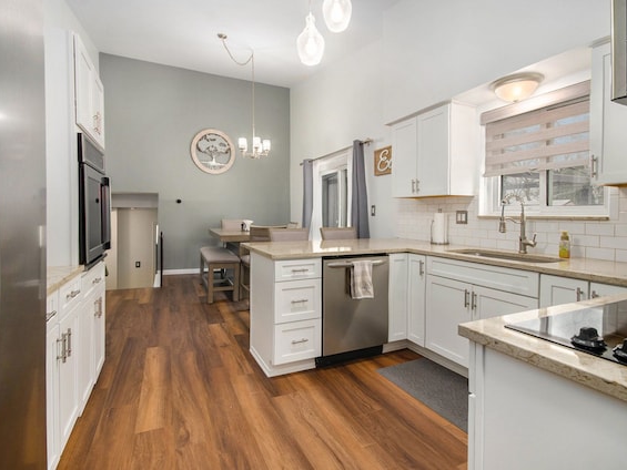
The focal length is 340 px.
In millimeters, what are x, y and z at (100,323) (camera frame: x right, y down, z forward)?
(-1428, 591, 2277)

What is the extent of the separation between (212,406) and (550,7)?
3.07 meters

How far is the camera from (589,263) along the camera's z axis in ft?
6.41

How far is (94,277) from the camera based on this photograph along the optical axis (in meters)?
2.10

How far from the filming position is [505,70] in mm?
2323

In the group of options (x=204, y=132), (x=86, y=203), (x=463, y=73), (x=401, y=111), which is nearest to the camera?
(x=86, y=203)

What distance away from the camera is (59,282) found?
4.48 feet

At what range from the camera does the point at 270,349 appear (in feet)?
7.71

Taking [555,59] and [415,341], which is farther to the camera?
[415,341]

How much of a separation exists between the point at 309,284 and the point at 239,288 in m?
2.26

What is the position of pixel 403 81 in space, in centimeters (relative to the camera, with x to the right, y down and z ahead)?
(83, -143, 321)

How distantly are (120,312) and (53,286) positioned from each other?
2.89 m

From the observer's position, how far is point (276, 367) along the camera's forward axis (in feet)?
7.79

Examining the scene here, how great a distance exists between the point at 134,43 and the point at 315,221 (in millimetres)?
3740

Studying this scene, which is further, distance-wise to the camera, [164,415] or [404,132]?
[404,132]

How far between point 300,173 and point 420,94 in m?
3.58

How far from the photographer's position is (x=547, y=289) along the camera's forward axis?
5.93ft

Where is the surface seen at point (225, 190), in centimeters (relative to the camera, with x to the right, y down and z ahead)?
(-162, -83, 630)

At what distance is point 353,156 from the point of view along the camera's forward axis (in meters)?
4.45

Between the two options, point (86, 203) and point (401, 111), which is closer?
point (86, 203)

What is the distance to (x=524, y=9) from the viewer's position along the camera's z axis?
219 cm

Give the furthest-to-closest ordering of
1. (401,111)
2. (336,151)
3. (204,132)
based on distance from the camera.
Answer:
(204,132) → (336,151) → (401,111)

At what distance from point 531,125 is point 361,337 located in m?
2.02
